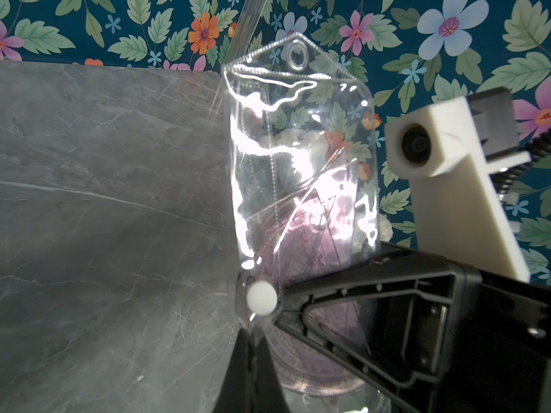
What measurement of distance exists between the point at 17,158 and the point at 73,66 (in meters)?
0.215

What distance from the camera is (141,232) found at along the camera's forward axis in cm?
29.8

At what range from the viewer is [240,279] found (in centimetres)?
10.5

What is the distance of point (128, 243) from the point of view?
0.282 metres

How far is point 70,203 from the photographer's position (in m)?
0.268

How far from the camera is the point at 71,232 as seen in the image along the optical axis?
25.3cm

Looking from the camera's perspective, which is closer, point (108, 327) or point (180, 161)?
point (108, 327)

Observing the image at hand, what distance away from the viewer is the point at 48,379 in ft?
0.614

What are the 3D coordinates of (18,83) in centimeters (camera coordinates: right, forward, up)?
(-38.3, 30.9, 17.2)

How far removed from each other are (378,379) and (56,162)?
40.3 centimetres

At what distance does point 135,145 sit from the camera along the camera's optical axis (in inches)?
14.35

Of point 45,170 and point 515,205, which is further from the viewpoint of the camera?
point 515,205

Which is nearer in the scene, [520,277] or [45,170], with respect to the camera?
[520,277]

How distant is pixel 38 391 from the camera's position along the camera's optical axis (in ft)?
0.592

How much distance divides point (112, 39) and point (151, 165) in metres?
0.273

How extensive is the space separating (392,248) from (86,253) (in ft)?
1.016

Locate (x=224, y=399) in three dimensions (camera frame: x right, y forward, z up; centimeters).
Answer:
(-1.4, 6.0, -4.8)
